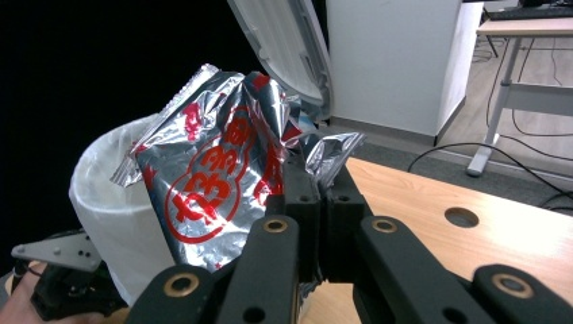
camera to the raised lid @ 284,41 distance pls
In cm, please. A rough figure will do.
27cm

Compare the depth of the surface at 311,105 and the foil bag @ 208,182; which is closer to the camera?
the foil bag @ 208,182

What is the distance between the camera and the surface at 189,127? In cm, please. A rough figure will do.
14cm

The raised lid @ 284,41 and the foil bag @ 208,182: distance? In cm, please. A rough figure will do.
19cm

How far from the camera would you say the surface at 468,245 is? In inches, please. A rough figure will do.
17in

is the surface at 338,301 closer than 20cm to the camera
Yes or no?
no

